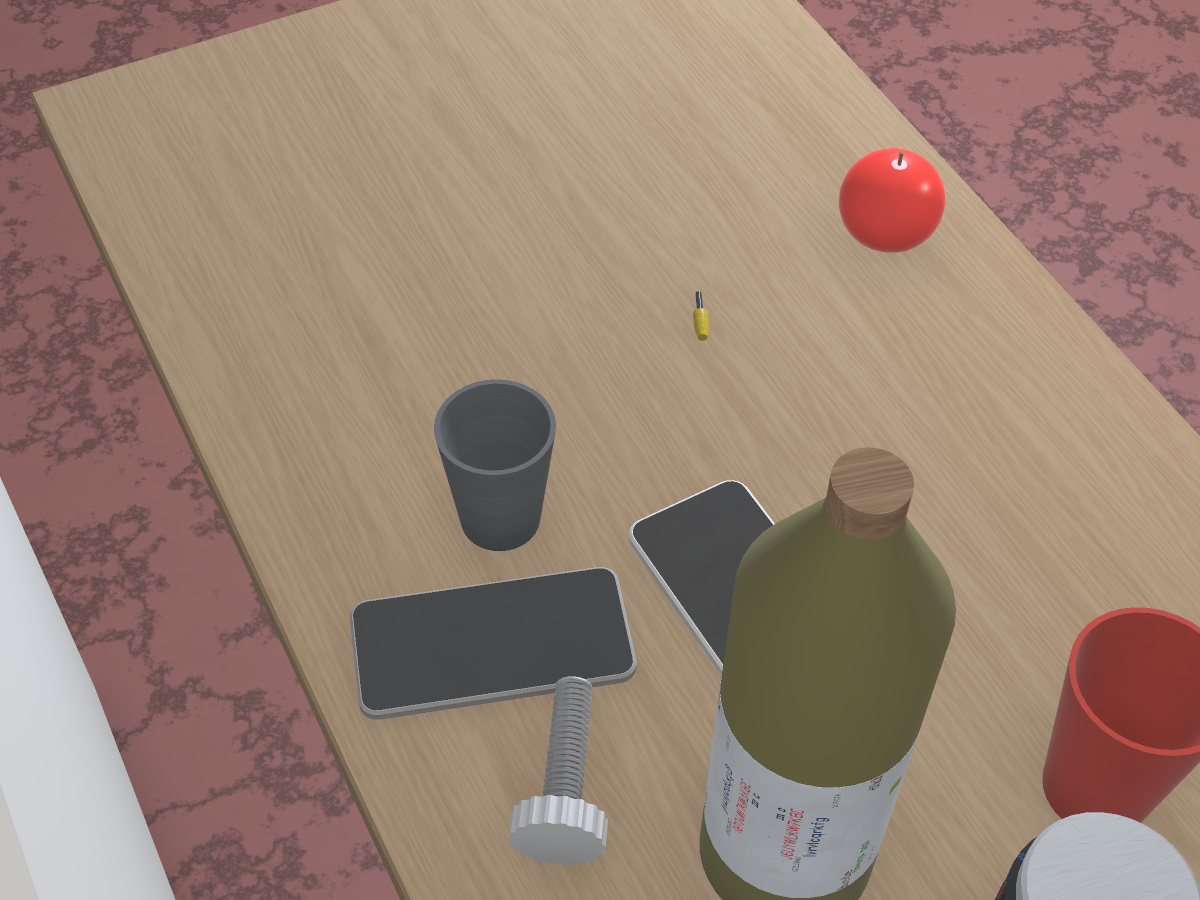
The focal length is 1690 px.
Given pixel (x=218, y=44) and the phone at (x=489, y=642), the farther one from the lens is pixel (x=218, y=44).
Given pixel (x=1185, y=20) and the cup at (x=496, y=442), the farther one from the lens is pixel (x=1185, y=20).
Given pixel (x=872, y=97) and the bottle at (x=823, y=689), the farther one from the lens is pixel (x=872, y=97).
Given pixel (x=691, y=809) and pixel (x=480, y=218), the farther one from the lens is pixel (x=480, y=218).
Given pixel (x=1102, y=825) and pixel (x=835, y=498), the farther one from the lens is pixel (x=1102, y=825).
